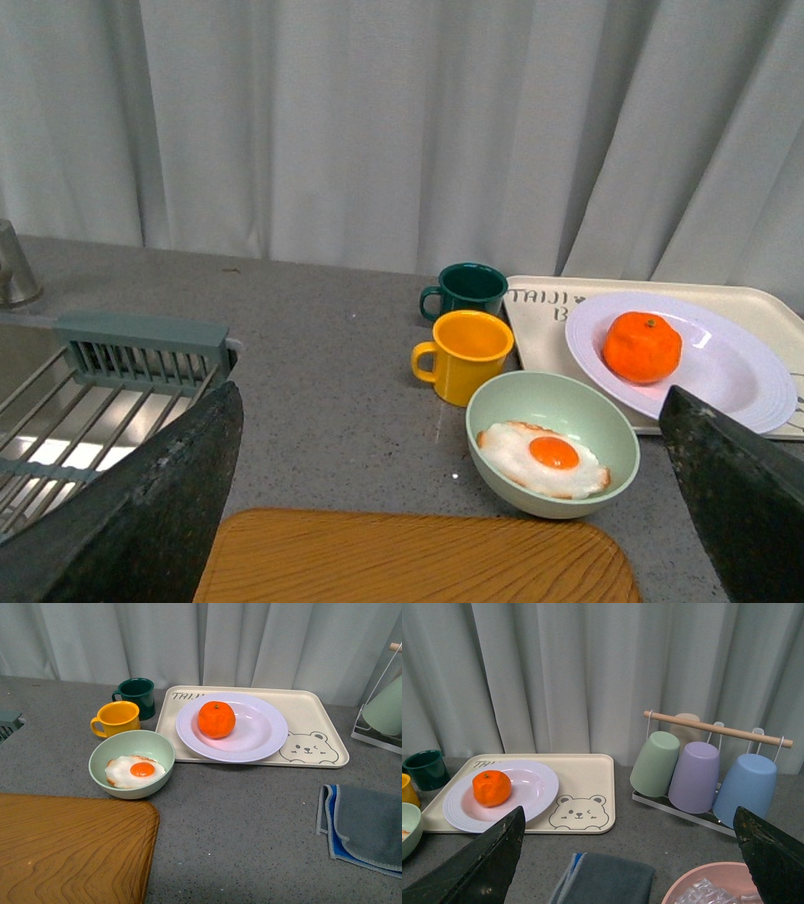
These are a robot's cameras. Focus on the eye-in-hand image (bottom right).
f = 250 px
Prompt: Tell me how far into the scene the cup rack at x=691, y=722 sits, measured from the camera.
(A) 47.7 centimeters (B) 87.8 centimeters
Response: (A)

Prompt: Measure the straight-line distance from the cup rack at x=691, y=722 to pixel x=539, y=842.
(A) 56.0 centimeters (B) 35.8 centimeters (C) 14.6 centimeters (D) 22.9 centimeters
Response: (B)

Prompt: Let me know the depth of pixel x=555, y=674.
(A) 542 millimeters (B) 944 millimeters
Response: (A)

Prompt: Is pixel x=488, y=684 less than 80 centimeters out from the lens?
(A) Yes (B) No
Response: (A)

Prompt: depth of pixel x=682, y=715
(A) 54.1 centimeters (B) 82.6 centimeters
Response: (A)

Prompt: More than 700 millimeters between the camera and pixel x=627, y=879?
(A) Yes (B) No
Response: (B)

